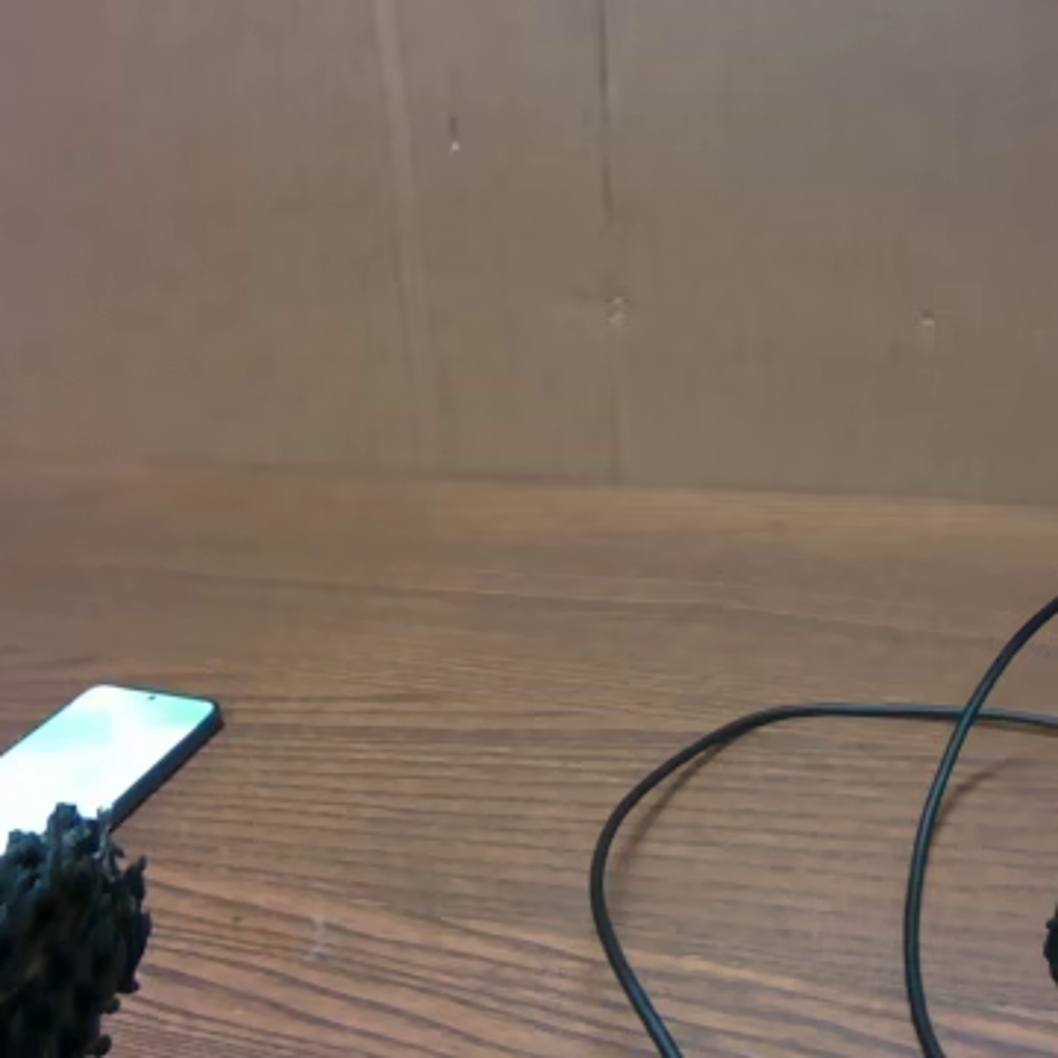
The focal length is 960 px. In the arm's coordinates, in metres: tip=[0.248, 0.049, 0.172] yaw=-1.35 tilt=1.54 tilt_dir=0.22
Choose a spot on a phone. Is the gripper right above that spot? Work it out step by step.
Phone: at (110, 747)
Where the gripper would land: below the picture
Gap right in the picture ~ -0.229 m
Gap up in the picture ~ 0.249 m
Picture right, in the arm's axes = (cos(yaw), sin(yaw)) = (cos(-1.35), sin(-1.35)) = (0.219, -0.976)
Picture up, in the arm's axes = (-sin(yaw), cos(yaw)) = (0.976, 0.219)
Move = gap right * picture right + gap up * picture up = -0.229 * (0.219, -0.976) + 0.249 * (0.976, 0.219) = (0.193, 0.278) m
Goal = tip + move = (0.248, 0.049) + (0.193, 0.278) = (0.441, 0.327) m
Distance to move = sqrt(0.193**2 + 0.278**2) = 0.338 m
Lined up (within 0.02 m)? 0.338 >= 0.02, so no
